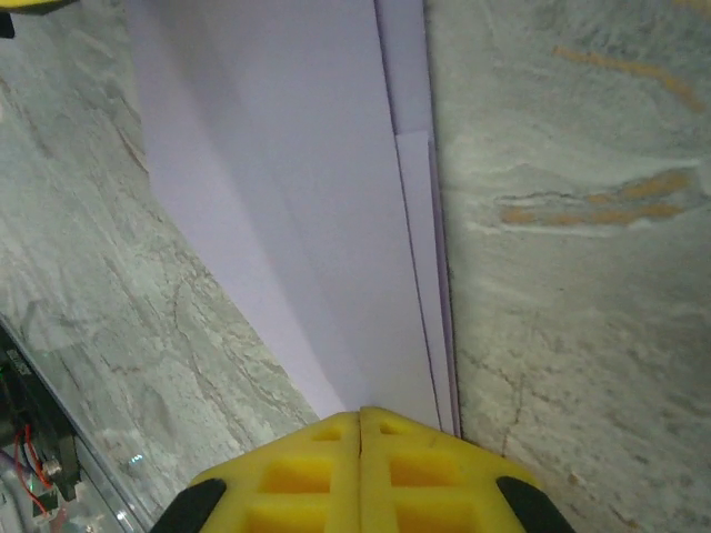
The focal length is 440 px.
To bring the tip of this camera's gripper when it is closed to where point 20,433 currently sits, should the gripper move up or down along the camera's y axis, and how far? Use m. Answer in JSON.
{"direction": "down", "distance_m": 0.094}

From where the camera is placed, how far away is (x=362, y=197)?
82 millimetres

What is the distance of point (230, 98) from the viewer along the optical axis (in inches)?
4.11

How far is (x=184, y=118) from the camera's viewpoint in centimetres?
11.9

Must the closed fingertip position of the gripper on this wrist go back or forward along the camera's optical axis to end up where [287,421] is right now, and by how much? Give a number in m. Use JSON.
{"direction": "forward", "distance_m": 0.023}

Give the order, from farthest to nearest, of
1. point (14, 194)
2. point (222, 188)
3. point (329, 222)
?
1. point (14, 194)
2. point (222, 188)
3. point (329, 222)

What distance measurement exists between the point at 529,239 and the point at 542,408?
0.027 m

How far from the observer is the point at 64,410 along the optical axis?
11.66 inches

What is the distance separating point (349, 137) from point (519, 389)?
5.3 centimetres

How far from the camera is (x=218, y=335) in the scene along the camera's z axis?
5.12 inches

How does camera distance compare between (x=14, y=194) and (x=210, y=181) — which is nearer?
(x=210, y=181)

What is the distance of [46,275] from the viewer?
0.249 metres

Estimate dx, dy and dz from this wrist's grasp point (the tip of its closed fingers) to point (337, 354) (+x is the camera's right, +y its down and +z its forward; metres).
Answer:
(-0.005, -0.016, 0.004)

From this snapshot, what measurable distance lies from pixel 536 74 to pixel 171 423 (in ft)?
0.569

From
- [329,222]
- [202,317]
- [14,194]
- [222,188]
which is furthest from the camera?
[14,194]

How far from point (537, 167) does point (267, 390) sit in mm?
91

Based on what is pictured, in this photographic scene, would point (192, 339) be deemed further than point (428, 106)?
Yes

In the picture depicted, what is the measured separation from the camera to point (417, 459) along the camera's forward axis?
71mm

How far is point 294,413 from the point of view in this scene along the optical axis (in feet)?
0.370

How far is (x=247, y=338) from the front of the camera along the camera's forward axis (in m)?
0.120

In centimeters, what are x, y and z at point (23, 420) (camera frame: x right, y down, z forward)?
(-25.8, 11.9, 33.3)

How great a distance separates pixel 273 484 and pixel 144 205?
4.28 inches

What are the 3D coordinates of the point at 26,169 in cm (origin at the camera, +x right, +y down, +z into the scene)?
(-17.5, -5.2, 22.7)

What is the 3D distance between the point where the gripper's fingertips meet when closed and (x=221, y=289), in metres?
0.058

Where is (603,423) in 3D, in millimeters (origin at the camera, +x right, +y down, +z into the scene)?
(36, 23, 62)

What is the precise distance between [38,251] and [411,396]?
0.843ft

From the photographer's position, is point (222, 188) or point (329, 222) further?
point (222, 188)
